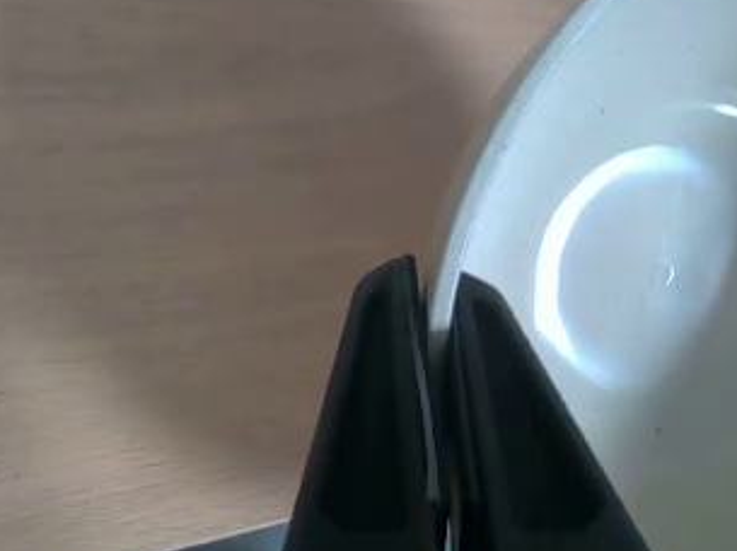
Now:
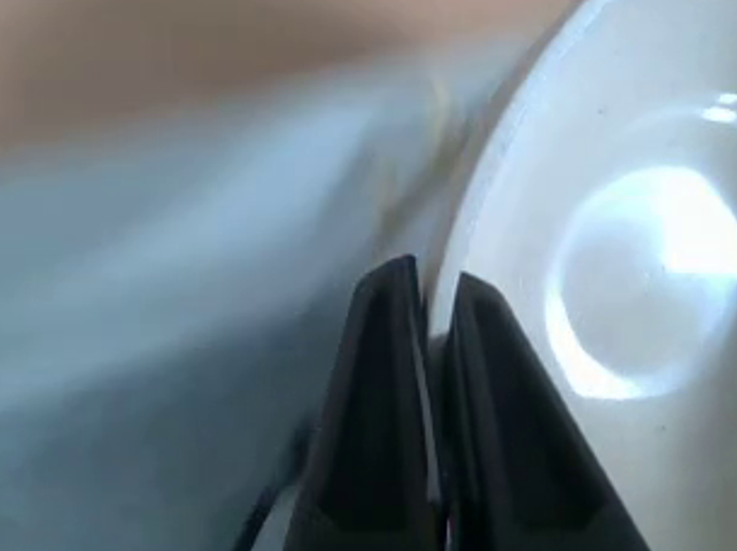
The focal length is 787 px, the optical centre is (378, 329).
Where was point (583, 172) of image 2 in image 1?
moved
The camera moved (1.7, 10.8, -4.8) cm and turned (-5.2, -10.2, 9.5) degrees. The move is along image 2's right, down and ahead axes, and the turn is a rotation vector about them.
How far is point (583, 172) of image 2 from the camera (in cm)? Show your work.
Match in image 1: it moved, so can't triangulate
Depth by eye ≈ 16.0 cm
